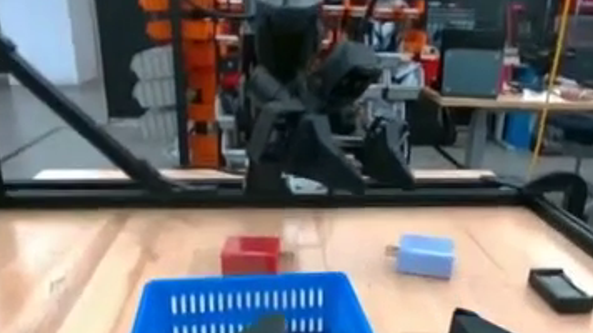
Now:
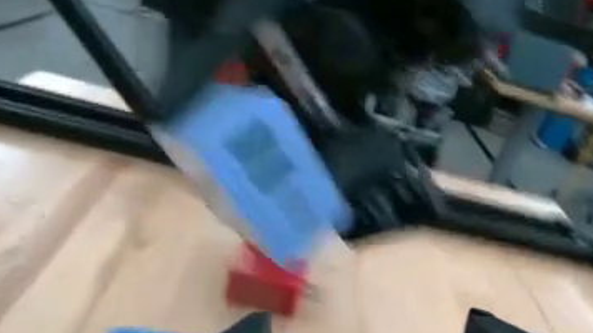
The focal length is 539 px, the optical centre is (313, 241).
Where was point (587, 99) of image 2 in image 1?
[526, 92]
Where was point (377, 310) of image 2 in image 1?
[341, 263]
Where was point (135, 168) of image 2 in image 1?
[139, 215]
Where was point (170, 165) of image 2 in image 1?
[164, 206]
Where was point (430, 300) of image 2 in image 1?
[383, 250]
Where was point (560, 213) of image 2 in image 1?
[489, 174]
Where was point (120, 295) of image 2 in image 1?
hidden
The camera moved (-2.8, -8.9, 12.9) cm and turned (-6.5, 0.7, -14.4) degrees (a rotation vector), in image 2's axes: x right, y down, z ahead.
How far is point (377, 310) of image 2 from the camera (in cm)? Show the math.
Match in image 1: (341, 263)
Lens distortion: small
With the camera's turn undone = (341, 263) rotated by (6.5, -0.7, 14.4) degrees = (336, 208)
Parallax in y = 208 - 310 = -102 px
Pixels from centre = 208 - 241 = -33 px
Depth = (focal length × move down - pixels from centre × move ahead) / parallax = (539 × (-8.9) - (-33) × 12.9) / (-102) = (-4797.1 - (-425.7)) / (-102) = -4371.4 / (-102) = 42.9 cm
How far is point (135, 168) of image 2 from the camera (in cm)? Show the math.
Match in image 1: (139, 215)
Lens distortion: small
With the camera's turn undone = (139, 215) rotated by (6.5, -0.7, 14.4) degrees = (149, 109)
Parallax in y = 109 - 168 = -59 px
Pixels from centre = 109 - 241 = -132 px
Depth = (focal length × move down - pixels from centre × move ahead) / parallax = (539 × (-8.9) - (-132) × 12.9) / (-59) = (-4797.1 - (-1702.8)) / (-59) = -3094.3 / (-59) = 52.4 cm
